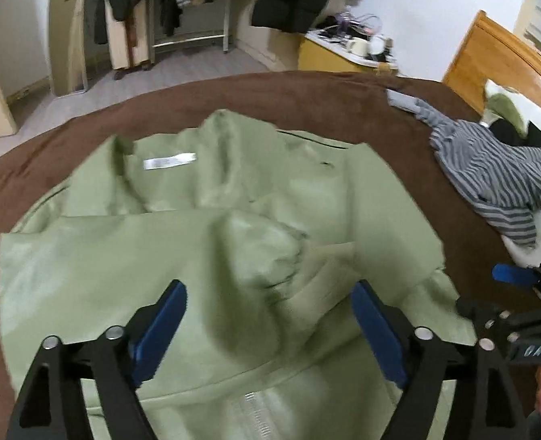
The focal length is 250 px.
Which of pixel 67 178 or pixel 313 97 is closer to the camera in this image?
pixel 67 178

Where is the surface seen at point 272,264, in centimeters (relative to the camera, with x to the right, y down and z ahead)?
(0.1, 3.6, 19.6)

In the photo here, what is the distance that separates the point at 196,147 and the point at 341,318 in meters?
0.250

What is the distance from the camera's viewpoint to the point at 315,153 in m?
0.316

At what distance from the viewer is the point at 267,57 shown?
1.379 metres

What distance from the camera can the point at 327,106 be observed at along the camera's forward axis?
0.416 meters

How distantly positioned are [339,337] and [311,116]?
13.21 inches

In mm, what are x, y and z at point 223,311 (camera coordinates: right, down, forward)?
(-33, 65, 167)

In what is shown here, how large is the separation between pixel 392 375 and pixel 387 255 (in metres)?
0.192

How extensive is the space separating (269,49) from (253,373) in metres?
1.676

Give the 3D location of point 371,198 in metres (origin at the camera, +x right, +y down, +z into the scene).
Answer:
(0.116, -0.024, 0.268)

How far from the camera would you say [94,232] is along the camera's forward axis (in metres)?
0.197

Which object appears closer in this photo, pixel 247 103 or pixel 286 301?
pixel 286 301

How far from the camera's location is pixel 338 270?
207mm

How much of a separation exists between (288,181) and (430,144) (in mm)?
388

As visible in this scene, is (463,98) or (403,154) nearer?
(403,154)

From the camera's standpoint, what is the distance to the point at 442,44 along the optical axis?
29.29 inches

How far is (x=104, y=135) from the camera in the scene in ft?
0.953

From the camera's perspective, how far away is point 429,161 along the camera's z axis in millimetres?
397

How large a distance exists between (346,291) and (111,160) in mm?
278

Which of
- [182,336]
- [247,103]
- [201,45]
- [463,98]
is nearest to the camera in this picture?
[182,336]

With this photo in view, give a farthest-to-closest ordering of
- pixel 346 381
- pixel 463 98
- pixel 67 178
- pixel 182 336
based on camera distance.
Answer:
1. pixel 463 98
2. pixel 67 178
3. pixel 346 381
4. pixel 182 336

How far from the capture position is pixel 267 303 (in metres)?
0.182
